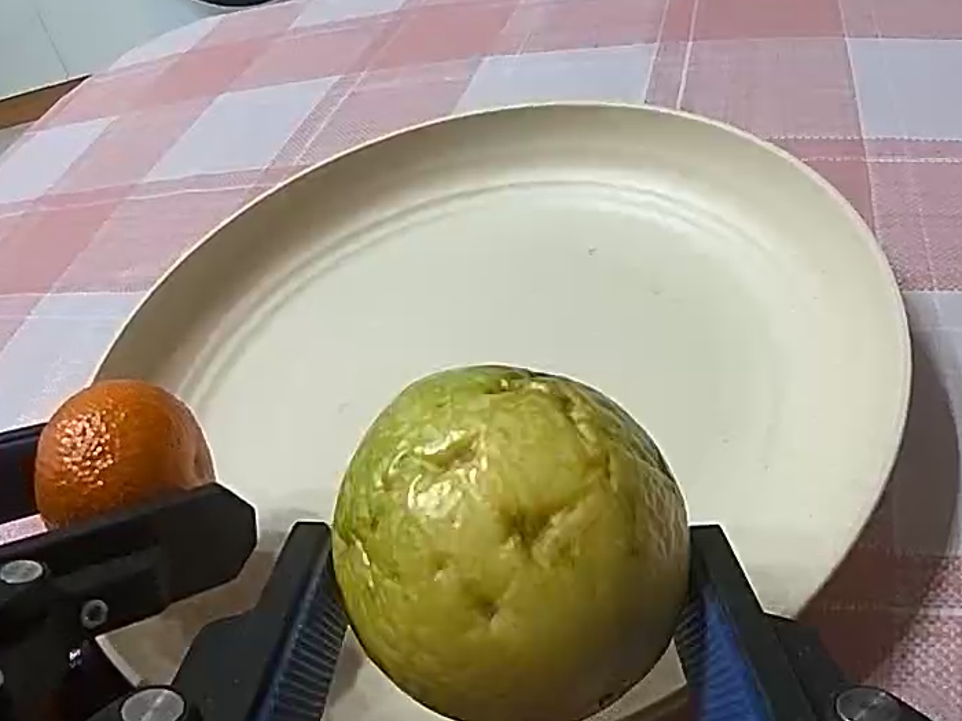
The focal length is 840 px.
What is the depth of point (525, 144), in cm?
25.5
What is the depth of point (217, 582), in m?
0.14
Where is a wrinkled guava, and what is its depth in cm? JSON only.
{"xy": [509, 532], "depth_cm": 9.4}
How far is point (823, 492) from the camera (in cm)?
14.9
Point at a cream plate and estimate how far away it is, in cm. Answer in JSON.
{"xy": [661, 258], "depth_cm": 22.1}
